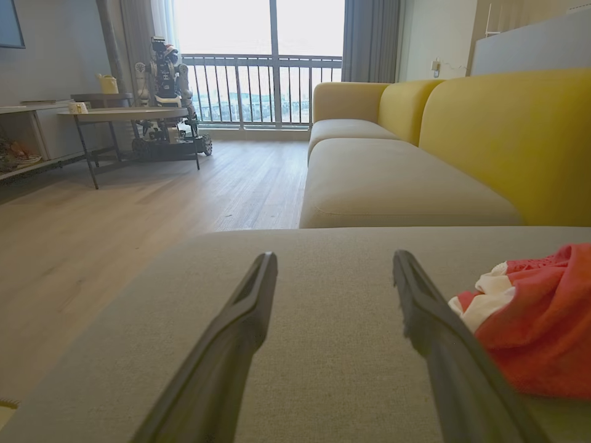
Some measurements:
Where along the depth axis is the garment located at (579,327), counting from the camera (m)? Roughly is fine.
Roughly 0.20 metres from the viewpoint.
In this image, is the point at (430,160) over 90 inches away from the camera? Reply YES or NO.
NO
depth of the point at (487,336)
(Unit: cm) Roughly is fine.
Its depth is about 22 centimetres.
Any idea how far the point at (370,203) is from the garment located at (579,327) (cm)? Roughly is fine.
Approximately 55 centimetres.
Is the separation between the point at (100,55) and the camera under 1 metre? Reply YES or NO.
NO
